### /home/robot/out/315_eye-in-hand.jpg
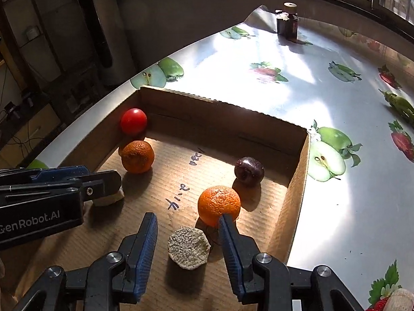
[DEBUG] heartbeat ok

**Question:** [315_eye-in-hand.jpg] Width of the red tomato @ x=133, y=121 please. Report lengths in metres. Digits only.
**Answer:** 0.034

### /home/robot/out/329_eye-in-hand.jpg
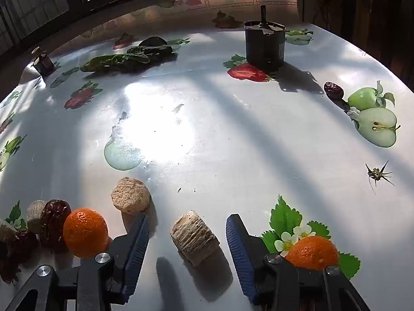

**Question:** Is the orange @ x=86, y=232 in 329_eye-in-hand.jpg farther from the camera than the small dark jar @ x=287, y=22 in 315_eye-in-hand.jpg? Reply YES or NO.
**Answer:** NO

